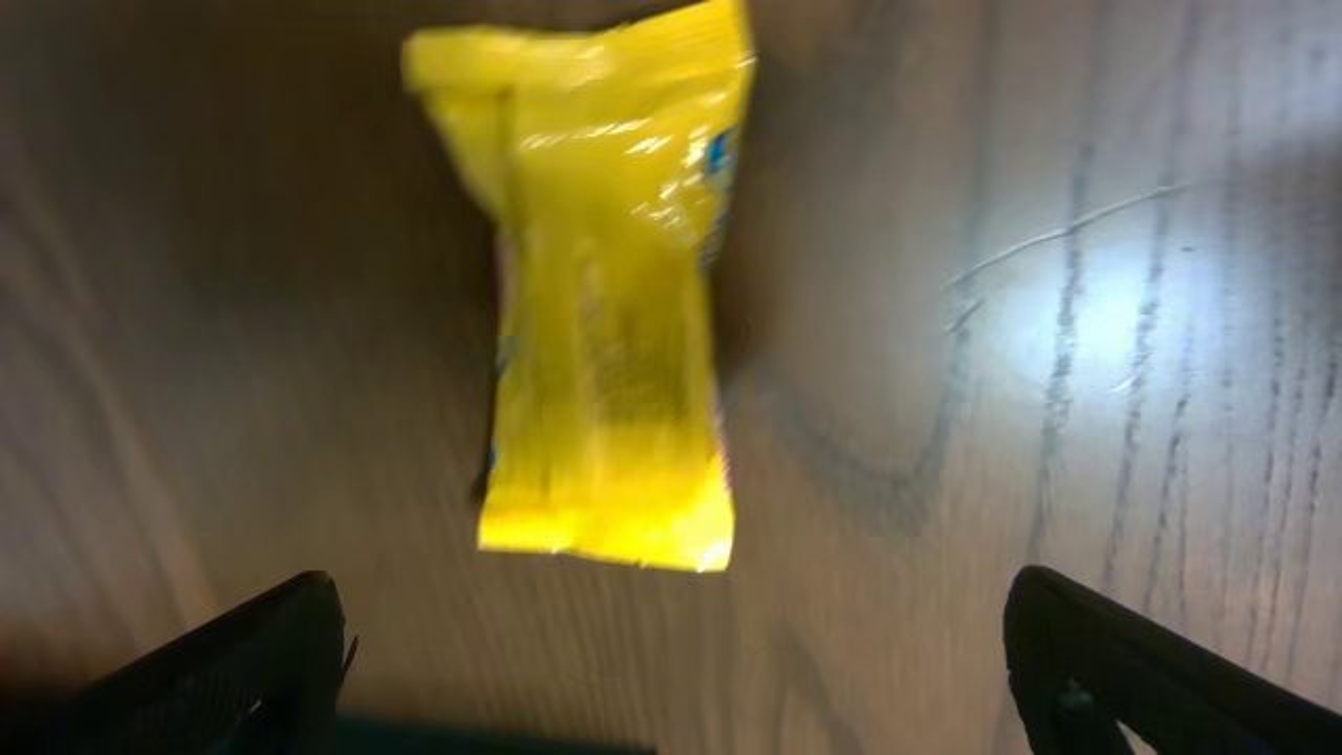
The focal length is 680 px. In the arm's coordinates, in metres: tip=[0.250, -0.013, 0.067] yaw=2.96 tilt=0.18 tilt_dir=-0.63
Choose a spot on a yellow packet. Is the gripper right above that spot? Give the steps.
Yellow packet: pixel (583, 118)
Spot straight below the gripper: (712, 433)
Offset right in the picture ≈ -0.025 m
Offset up in the picture ≈ 0.067 m
Picture right, in the arm's axes = (cos(yaw), sin(yaw)) = (cos(2.96), sin(2.96)) = (-0.984, 0.181)
Picture up, in the arm's axes = (-sin(yaw), cos(yaw)) = (-0.181, -0.984)
Move = offset right × picture right + offset up × picture up = -0.025 × (-0.984, 0.181) + 0.067 × (-0.181, -0.984) = (0.012, -0.070) m
Target = tip + move = (0.250, -0.013) + (0.012, -0.070) = (0.262, -0.083) m
Length of the move = √(0.012² + (-0.070)²) = 0.071 m
Lined up (within 0.02 m)? 0.071 ≥ 0.02, so no
